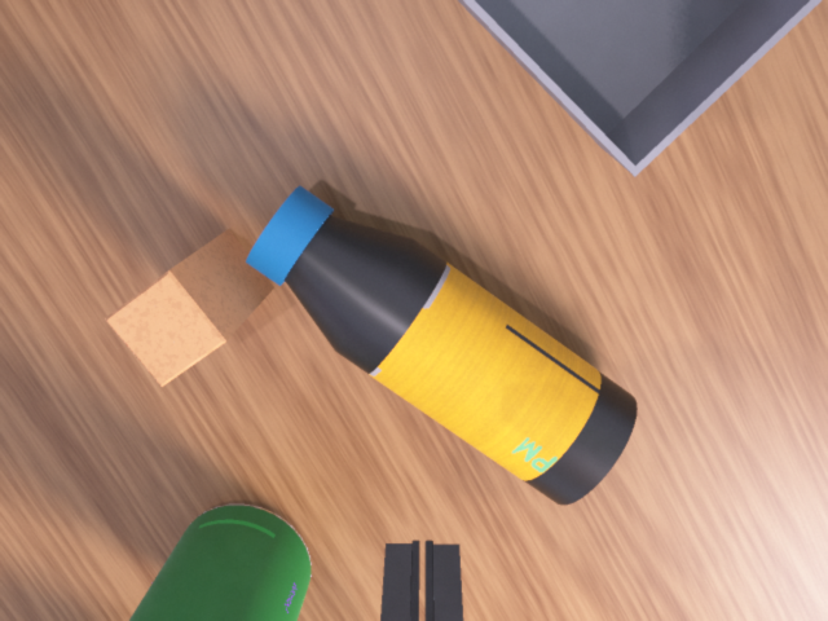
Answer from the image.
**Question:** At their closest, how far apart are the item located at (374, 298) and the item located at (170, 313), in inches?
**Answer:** 0.3 inches.

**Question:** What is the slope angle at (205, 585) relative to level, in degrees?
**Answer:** 90 deg.

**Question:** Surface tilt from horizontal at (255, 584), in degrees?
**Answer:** 90 deg.

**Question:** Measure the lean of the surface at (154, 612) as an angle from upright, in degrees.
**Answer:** 0 deg.

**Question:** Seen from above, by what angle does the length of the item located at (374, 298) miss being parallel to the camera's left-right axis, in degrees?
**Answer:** 35 deg.

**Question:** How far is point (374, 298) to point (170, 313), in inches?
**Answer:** 2.3 inches.

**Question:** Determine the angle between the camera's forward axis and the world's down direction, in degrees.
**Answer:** 18 deg.

